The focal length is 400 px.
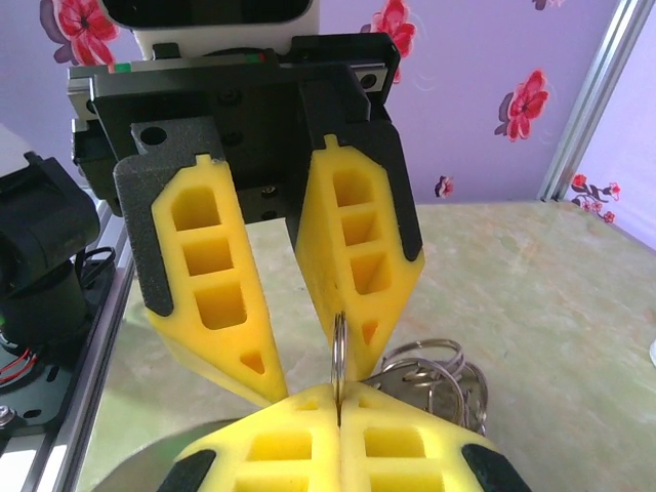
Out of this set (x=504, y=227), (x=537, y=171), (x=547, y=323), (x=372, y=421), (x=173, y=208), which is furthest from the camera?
(x=537, y=171)

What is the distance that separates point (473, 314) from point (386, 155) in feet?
1.18

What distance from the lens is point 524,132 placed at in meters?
0.72

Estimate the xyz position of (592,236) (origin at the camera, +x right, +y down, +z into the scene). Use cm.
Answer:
(40.5, -1.6, 61.1)

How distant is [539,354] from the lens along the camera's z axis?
1.282ft

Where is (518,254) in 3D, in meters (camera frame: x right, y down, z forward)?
(0.257, 0.011, 0.545)

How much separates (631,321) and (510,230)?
202mm

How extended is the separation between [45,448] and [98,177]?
0.25 metres

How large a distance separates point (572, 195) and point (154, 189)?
0.84m

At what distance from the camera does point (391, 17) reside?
1.858 ft

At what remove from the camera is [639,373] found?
1.250 feet

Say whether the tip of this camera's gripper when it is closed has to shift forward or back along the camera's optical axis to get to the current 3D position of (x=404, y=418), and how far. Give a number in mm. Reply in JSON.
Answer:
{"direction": "back", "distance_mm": 20}

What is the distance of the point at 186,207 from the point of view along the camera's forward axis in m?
0.10

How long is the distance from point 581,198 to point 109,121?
2.715 feet

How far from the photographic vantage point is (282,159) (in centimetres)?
13.7

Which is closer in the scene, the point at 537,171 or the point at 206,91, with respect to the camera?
the point at 206,91

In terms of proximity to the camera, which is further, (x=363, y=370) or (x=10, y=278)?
(x=10, y=278)

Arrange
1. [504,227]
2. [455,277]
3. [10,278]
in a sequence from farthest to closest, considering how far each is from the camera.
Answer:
1. [504,227]
2. [455,277]
3. [10,278]

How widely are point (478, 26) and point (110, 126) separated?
645 mm

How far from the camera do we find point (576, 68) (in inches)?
26.33

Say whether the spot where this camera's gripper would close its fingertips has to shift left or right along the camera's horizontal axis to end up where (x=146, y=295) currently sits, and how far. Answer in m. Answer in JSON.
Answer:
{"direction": "left", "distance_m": 0.043}

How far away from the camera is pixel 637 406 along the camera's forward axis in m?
0.35

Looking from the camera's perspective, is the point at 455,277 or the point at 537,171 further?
the point at 537,171

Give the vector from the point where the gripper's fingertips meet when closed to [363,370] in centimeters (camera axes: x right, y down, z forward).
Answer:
(0.7, -0.5, 0.9)

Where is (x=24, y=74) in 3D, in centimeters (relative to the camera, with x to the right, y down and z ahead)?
(-39.5, -22.2, 50.9)

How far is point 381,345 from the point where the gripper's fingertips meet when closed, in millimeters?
19

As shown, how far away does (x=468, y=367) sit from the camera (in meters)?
0.36
